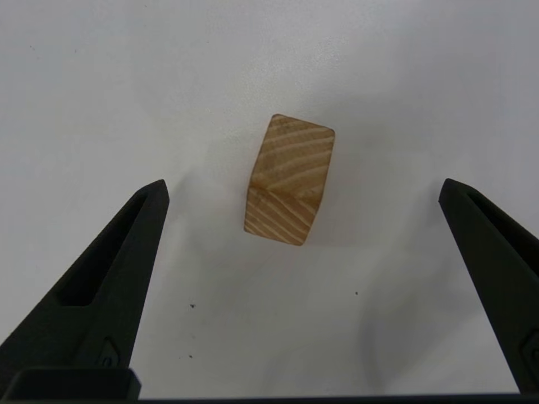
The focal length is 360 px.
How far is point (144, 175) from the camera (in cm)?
14.5
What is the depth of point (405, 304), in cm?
14.8
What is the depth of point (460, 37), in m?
0.13
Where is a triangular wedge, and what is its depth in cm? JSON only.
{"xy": [289, 181], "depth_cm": 12.0}
